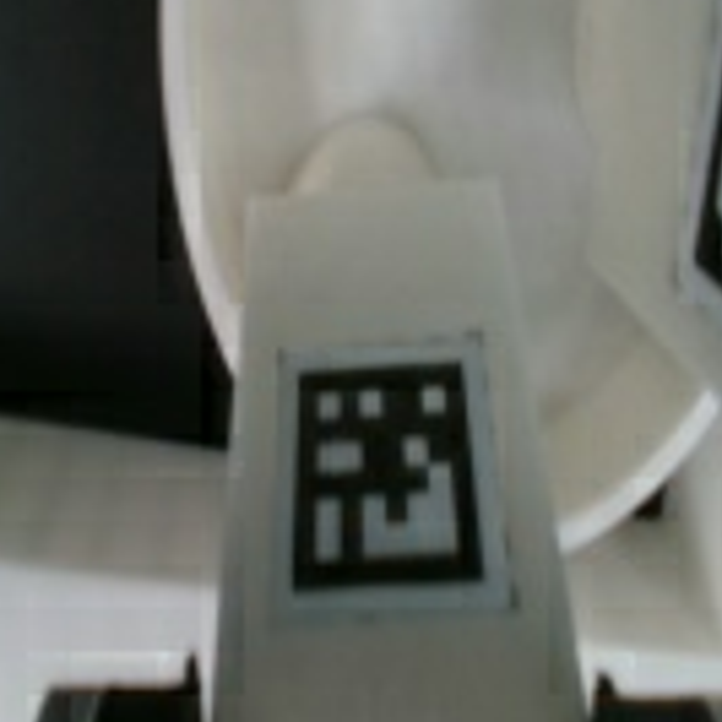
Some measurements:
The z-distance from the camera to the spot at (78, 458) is 15.0 centimetres.
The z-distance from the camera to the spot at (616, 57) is 13.9 centimetres.
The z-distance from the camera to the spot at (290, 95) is 14.7 centimetres.
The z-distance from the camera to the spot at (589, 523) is 14.6 centimetres.
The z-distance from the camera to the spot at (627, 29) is 13.6 centimetres.
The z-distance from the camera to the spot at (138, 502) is 14.5 centimetres.
